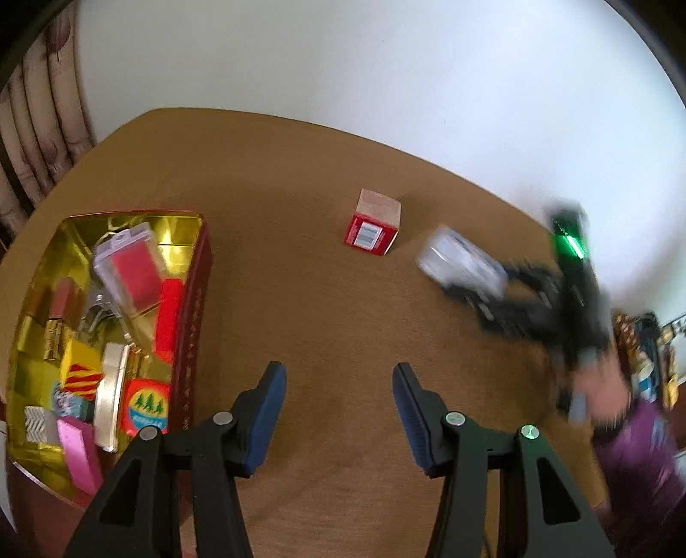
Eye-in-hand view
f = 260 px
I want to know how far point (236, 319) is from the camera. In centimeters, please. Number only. 20.5
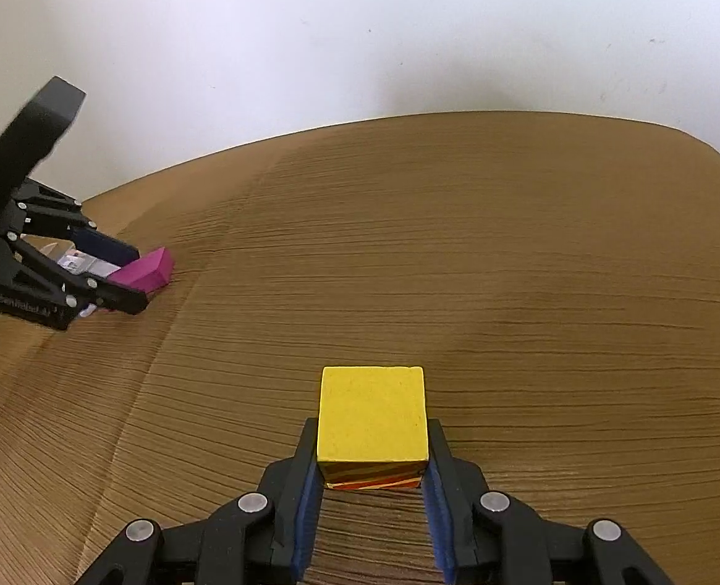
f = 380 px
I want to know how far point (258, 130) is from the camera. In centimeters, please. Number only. 43.8
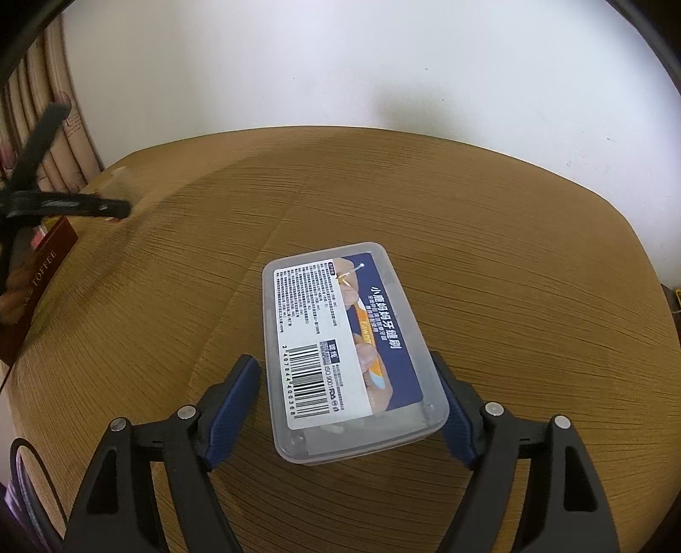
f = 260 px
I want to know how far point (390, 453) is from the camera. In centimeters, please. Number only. 9.5
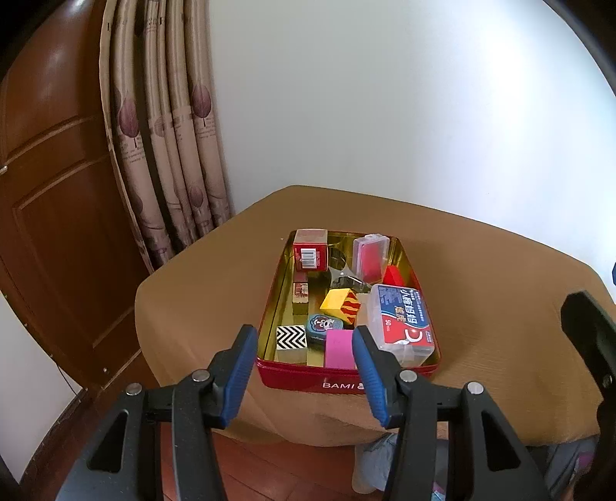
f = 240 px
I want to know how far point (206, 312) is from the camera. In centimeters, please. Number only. 31.5
